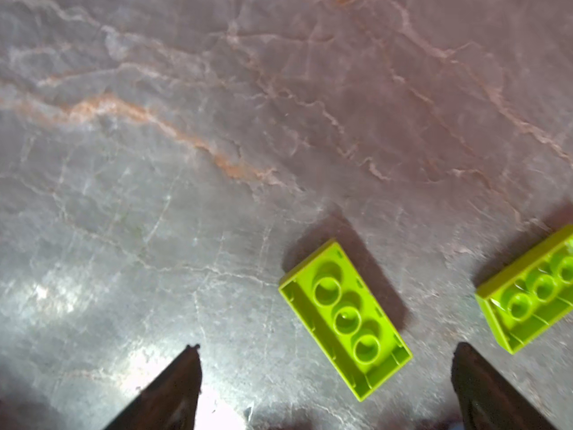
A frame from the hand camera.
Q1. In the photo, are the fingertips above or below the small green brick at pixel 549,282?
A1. below

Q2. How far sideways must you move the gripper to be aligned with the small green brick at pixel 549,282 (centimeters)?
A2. 11.6 centimeters right

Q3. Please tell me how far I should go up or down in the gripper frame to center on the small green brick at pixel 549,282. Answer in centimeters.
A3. 2.1 centimeters down

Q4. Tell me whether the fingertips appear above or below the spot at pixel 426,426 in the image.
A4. above

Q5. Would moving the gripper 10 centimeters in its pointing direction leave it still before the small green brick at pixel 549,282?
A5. no

